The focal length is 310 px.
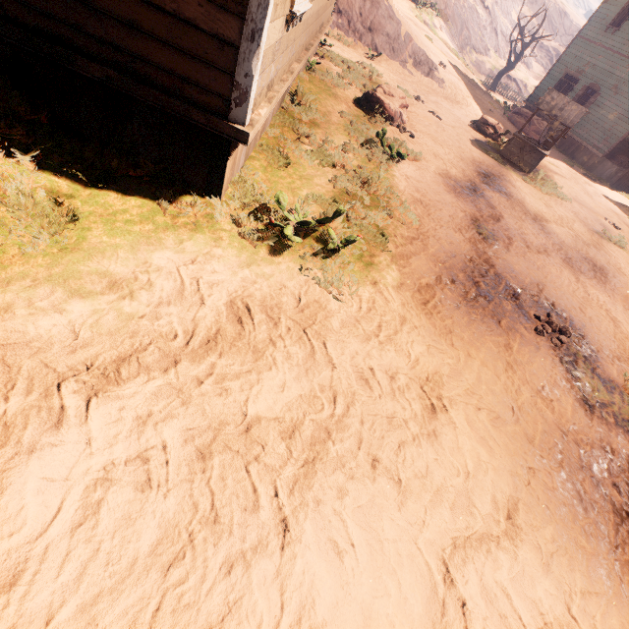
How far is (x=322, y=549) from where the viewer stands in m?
2.14

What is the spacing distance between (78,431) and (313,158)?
535 centimetres

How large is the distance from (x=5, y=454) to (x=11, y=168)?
99.7 inches

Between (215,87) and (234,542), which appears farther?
(215,87)

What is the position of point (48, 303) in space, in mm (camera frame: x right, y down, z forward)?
(-2080, -88, 2461)

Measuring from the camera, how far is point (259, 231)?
12.7ft

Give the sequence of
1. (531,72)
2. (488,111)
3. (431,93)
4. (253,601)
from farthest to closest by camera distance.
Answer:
(531,72), (488,111), (431,93), (253,601)

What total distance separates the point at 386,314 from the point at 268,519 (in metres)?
2.56

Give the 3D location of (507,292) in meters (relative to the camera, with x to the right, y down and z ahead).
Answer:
(3.37, -0.39, 5.49)

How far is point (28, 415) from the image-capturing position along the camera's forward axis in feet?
6.52

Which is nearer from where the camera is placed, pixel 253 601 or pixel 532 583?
pixel 253 601

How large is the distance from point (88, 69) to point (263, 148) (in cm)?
258

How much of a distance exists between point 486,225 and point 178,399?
7.36 meters

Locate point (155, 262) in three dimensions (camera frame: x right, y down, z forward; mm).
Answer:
(-1549, -503, 3068)

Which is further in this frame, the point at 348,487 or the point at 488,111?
the point at 488,111

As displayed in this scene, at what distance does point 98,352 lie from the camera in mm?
2365

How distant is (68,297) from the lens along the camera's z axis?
8.34ft

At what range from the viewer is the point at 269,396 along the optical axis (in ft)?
8.69

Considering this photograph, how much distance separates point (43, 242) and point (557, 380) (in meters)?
6.21

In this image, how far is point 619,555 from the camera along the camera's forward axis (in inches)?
118

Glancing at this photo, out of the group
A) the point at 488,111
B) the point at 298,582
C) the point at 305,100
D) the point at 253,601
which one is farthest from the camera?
the point at 488,111

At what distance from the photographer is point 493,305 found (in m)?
5.04

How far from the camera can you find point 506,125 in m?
18.5
